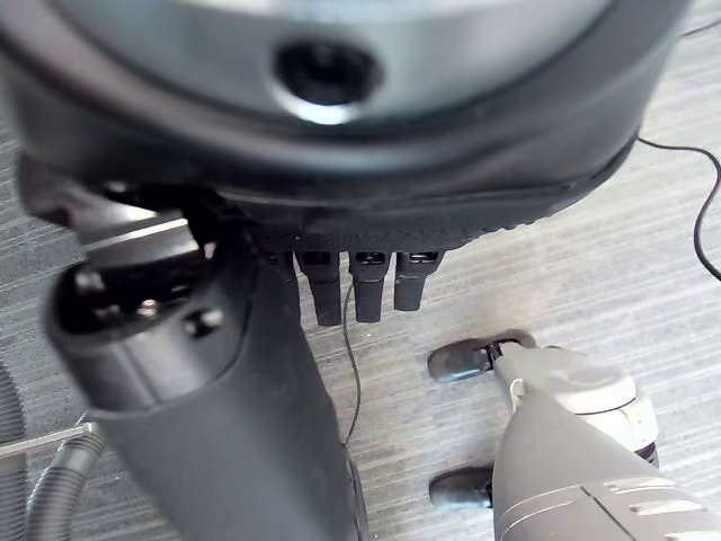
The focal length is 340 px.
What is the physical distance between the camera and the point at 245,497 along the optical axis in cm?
6.5

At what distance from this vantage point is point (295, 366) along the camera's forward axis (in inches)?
2.92

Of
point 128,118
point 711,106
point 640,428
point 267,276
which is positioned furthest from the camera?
point 711,106

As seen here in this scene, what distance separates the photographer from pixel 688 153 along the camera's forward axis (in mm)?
646

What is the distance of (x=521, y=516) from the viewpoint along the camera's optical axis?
0.220 m

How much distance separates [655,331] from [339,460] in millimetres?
837

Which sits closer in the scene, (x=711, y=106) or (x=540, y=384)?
(x=540, y=384)

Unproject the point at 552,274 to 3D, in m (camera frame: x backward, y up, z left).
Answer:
(-0.676, 0.016, -0.386)

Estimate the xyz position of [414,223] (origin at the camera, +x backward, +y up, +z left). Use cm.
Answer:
(-7.4, 1.3, -1.2)

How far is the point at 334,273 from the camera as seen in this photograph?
138 millimetres

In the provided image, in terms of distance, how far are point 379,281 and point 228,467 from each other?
0.093 metres

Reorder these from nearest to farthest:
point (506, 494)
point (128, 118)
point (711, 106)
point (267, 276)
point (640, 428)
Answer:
point (128, 118) → point (267, 276) → point (506, 494) → point (640, 428) → point (711, 106)

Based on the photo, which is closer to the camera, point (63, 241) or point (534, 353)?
point (534, 353)

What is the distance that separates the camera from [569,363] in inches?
15.84

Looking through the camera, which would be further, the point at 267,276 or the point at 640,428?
the point at 640,428

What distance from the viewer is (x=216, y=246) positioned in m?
0.063

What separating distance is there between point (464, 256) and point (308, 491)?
25.85 inches

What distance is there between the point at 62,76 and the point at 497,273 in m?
0.712

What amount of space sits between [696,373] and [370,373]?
660 millimetres

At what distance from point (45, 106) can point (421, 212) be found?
0.062 m

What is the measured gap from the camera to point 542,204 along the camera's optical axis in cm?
6.9

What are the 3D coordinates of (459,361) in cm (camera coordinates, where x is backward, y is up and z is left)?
(-60.4, -14.0, -17.8)

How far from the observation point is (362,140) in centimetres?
5.4
